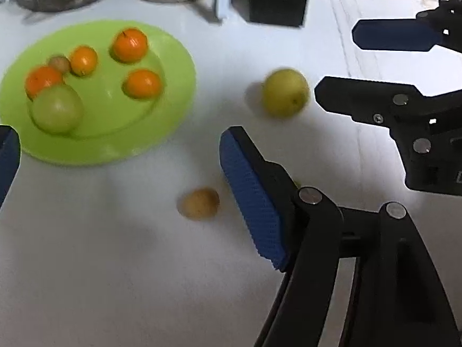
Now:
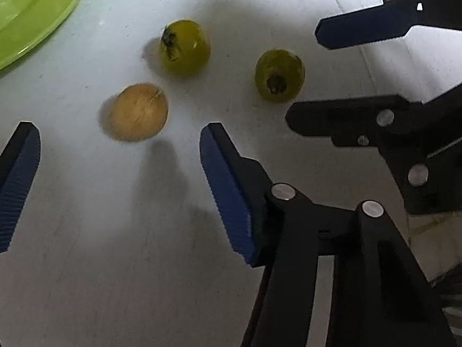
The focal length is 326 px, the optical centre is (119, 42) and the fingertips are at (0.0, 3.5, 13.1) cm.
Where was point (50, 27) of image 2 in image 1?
[157, 139]
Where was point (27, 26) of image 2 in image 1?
[140, 132]
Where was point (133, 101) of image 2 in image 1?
[200, 197]
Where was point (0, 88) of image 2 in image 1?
[115, 173]
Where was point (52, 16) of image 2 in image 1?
[160, 129]
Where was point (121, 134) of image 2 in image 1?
[189, 215]
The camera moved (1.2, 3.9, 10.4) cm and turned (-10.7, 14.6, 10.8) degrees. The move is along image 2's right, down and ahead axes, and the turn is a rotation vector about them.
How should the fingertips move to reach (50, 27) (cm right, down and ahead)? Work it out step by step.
In image 1: (157, 139)
Lens distortion: too large to triangulate
Depth by eye ≈ 18.4 cm
Right of the camera = (x - centre x) * depth / focal length = (50 - 119) * 18.4 / 326 = -3.9 cm
Down from the camera = (y - centre y) * depth / focal length = (27 - 42) * 18.4 / 326 = -0.8 cm
Offset = (right, down, depth) - fingertips = (-3.9, -0.8, 18.4) - (0.0, 3.5, 13.1) = (-3.9, -4.3, 5.3) cm
Between the fingers? no
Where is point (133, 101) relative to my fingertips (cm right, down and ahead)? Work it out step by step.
In image 1: (200, 197)
Lens distortion: too large to triangulate
Depth by eye ≈ 14.2 cm
Right of the camera = (x - centre x) * depth / focal length = (133 - 119) * 14.2 / 326 = 0.6 cm
Down from the camera = (y - centre y) * depth / focal length = (101 - 42) * 14.2 / 326 = 2.6 cm
Offset = (right, down, depth) - fingertips = (0.6, 2.6, 14.2) - (0.0, 3.5, 13.1) = (0.6, -0.9, 1.1) cm
Between the fingers? maybe
